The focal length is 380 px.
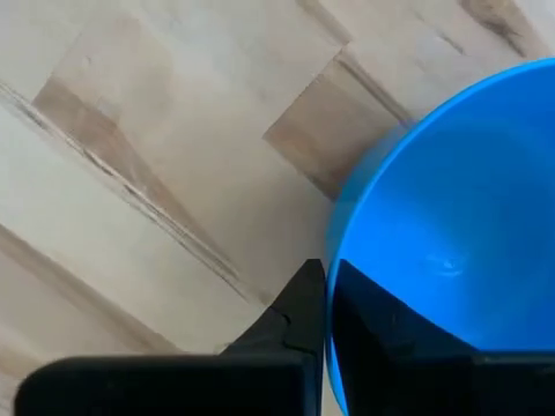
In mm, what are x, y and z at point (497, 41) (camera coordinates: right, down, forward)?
(73, -55, 120)

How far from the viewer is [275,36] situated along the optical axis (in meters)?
0.12

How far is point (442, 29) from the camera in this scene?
0.12 m

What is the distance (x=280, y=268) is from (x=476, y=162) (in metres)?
0.08

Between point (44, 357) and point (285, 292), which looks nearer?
point (285, 292)

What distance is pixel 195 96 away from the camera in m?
0.13

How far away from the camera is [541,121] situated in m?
0.11

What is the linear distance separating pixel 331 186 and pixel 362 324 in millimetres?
73

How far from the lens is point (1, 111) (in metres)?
0.13

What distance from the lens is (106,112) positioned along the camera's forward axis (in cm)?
12.9

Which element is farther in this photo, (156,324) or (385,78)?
(156,324)

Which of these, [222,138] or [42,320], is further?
[42,320]

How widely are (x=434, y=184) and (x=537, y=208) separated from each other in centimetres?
3.8

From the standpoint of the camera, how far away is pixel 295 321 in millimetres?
67

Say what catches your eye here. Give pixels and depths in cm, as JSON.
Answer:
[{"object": "blue bowl", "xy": [482, 198], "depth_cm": 13.1}]

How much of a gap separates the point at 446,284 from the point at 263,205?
77mm

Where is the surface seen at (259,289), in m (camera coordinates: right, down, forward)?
(-0.007, 0.032, 0.149)

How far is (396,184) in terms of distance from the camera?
128 mm
